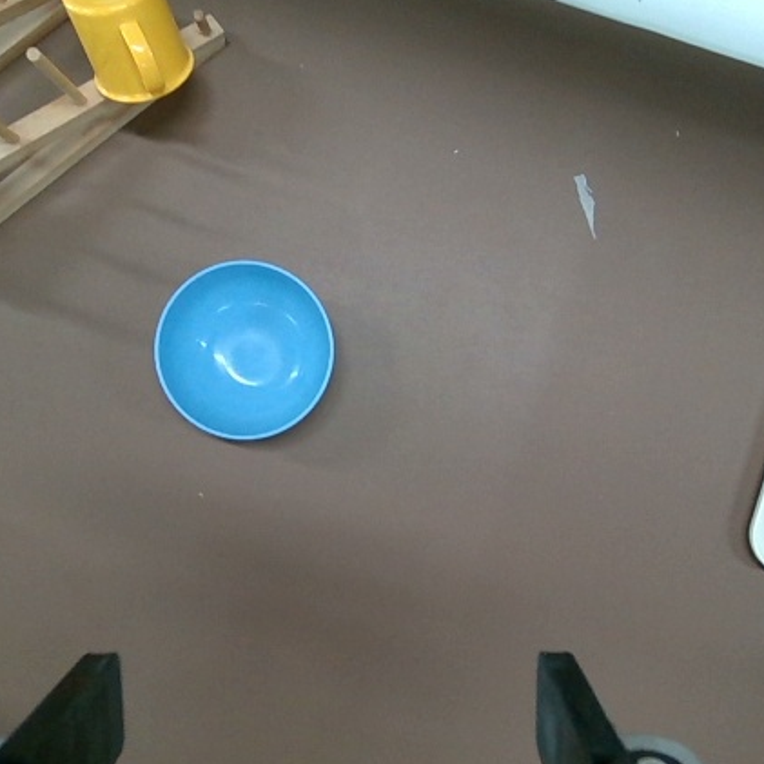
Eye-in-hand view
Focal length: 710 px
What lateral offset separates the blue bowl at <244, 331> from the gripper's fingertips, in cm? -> 9.6 cm left
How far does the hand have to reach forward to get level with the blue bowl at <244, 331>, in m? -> 0.409 m
